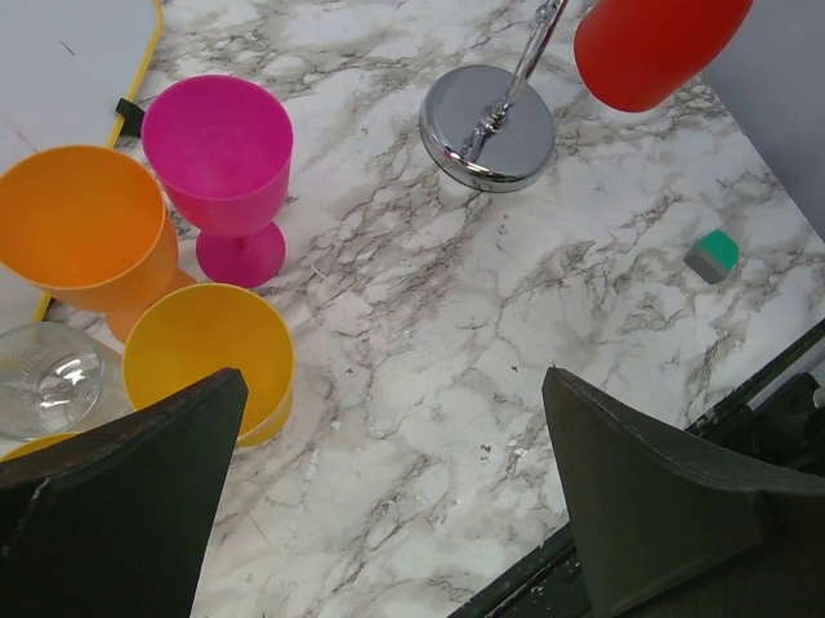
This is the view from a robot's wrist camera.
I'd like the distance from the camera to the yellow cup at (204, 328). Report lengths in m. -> 0.292 meters.
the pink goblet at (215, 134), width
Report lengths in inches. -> 3.0 inches.
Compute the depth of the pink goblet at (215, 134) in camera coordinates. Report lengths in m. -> 0.330 meters.
